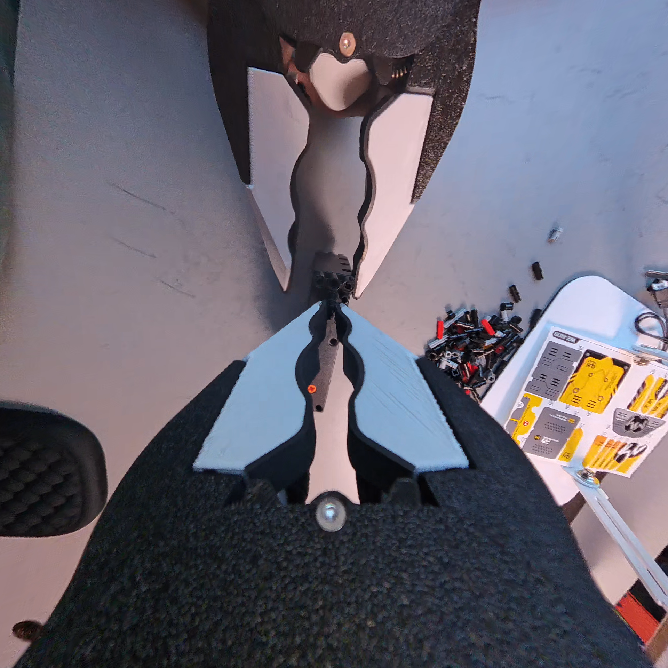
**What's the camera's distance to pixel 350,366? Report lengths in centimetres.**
That's 10.6 cm.

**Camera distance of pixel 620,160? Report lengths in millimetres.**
That's 226 mm.

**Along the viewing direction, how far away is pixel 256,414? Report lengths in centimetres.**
I'd estimate 7.6 cm.

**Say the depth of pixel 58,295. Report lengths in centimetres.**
22.3 cm or so.

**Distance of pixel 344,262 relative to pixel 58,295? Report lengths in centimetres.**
~22.9 cm

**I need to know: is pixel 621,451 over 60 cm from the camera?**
Nope

